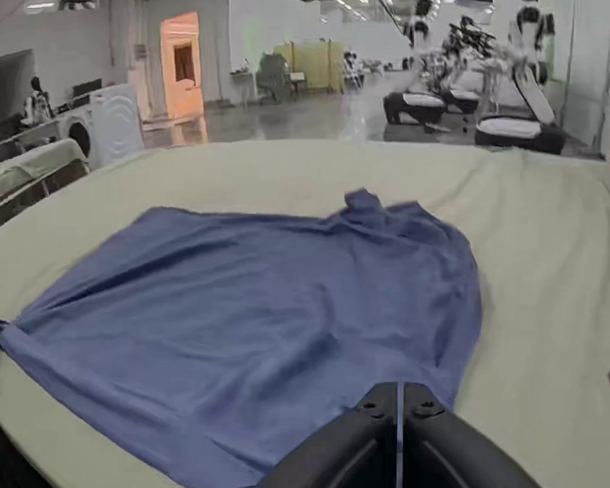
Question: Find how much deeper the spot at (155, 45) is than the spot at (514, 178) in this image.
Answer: 5.93 m.

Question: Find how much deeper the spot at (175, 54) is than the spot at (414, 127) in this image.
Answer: 3.19 m.

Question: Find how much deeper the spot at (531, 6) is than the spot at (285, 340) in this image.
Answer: 1.21 m.

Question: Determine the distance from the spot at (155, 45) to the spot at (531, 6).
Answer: 7.74 m.

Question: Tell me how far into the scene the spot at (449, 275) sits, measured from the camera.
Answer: 0.38 m.

